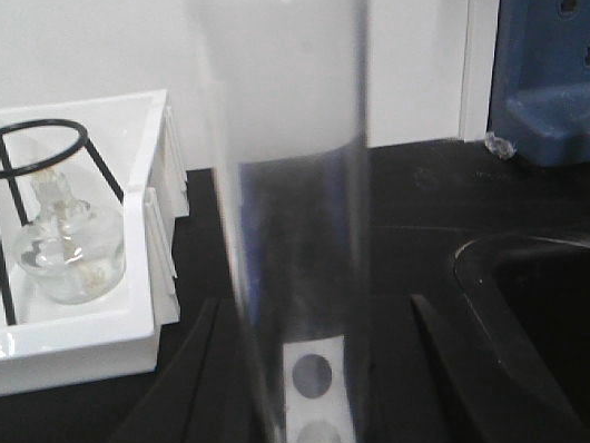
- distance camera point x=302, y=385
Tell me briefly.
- The camera is separated from point x=302, y=385 by 0.092m.
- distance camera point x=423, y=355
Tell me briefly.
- The camera is separated from point x=423, y=355 by 0.092m.
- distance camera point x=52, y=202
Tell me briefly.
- The camera is separated from point x=52, y=202 by 0.382m.
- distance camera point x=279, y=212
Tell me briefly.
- The camera is separated from point x=279, y=212 by 0.080m.
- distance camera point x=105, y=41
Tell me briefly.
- The camera is separated from point x=105, y=41 by 0.507m.
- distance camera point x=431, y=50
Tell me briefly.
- The camera is separated from point x=431, y=50 by 0.537m.
